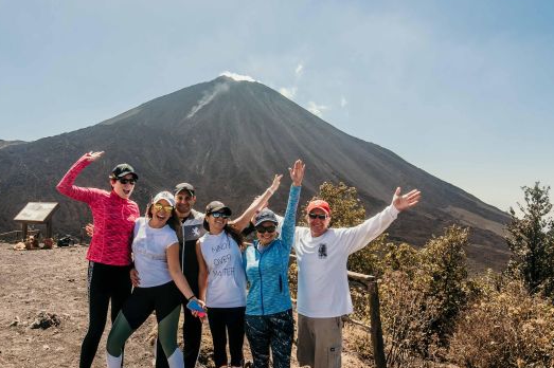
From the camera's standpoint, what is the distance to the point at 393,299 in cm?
784

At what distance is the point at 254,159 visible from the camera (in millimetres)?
72981

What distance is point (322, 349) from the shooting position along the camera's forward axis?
3.85 meters

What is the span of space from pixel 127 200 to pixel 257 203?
1.41 meters

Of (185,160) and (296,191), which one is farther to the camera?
(185,160)

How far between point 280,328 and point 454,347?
7226 mm

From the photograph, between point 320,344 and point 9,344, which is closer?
point 320,344

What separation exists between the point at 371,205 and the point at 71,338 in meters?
60.6

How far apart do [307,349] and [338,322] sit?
423mm

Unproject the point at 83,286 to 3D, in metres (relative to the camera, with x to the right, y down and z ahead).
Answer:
(-4.41, 2.30, 8.63)

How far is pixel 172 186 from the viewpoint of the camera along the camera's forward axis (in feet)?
187

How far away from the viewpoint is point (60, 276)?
955 cm

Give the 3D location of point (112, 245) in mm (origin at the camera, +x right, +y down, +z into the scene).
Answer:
(-1646, 615, 3790)

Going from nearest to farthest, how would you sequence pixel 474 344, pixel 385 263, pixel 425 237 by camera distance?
1. pixel 474 344
2. pixel 385 263
3. pixel 425 237

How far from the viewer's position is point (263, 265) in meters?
3.83

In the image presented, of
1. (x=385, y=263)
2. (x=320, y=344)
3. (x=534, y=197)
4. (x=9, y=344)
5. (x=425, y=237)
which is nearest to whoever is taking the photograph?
(x=320, y=344)

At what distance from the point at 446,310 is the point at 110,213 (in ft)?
38.1

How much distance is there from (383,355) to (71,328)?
188 inches

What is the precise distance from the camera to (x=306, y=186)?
199 feet

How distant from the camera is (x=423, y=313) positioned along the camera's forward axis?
8245 mm

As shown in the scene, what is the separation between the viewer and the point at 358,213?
13.2 meters

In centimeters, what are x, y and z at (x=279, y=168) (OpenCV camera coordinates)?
(1, -282, 7012)

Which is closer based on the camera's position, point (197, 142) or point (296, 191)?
point (296, 191)
